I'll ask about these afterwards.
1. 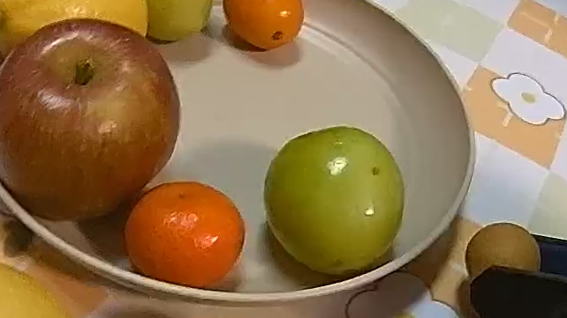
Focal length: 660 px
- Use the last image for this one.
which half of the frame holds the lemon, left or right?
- left
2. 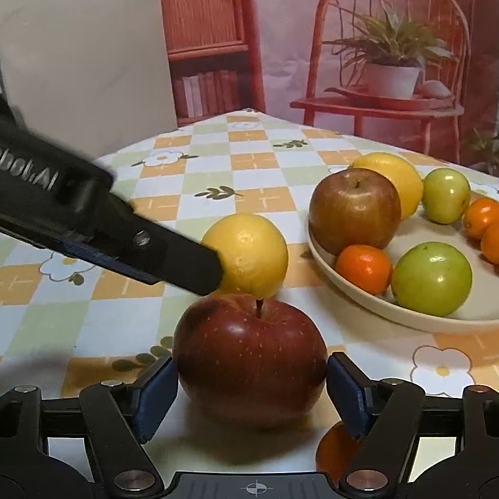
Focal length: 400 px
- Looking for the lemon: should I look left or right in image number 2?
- right
